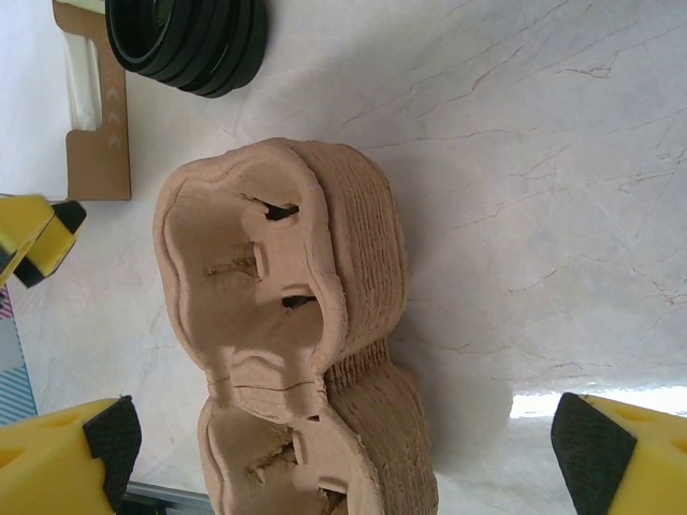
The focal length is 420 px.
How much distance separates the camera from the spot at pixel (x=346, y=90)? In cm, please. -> 25.6cm
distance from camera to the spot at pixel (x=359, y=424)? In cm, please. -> 17.3cm
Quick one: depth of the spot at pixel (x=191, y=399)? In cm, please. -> 40.2cm
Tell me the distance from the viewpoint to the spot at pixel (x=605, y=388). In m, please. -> 0.193m
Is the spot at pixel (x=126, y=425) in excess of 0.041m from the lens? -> yes
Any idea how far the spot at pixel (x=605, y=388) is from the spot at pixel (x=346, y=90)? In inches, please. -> 8.3in
